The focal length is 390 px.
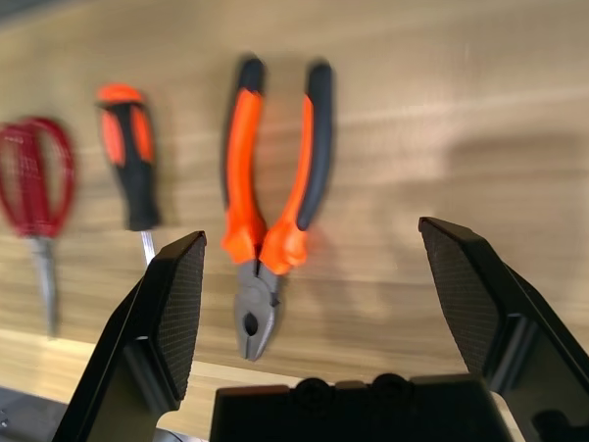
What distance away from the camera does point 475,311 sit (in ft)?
0.295

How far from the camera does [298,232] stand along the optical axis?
0.199 metres

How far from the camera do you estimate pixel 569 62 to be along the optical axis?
157 millimetres

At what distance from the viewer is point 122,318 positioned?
0.084 metres

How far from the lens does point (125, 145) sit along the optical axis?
0.769ft

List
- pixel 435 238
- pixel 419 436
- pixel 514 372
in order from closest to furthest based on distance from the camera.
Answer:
1. pixel 419 436
2. pixel 514 372
3. pixel 435 238

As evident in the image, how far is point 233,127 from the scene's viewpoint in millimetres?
207

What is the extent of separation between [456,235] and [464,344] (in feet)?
0.094

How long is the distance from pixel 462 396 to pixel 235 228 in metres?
0.159

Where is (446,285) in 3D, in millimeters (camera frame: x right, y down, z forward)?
(43, 18, 110)

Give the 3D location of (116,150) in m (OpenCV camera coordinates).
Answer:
(-0.111, -0.044, 0.237)

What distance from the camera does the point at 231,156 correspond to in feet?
0.683

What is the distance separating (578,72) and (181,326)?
7.06 inches

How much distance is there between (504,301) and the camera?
0.265ft

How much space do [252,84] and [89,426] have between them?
17.5 cm

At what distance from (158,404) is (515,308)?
0.080 metres

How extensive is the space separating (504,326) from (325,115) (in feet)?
0.443

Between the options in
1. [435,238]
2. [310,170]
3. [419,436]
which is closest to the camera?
[419,436]

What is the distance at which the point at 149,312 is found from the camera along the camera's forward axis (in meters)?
0.084

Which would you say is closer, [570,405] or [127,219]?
[570,405]

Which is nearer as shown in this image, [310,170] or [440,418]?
[440,418]

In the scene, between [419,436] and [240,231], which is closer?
[419,436]

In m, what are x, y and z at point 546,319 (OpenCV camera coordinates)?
(0.050, 0.019, 0.076)
